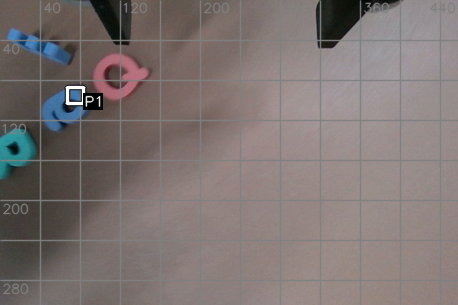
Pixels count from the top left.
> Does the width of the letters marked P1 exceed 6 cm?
no
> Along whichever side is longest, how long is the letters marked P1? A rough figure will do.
4 cm
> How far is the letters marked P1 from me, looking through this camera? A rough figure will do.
22 cm
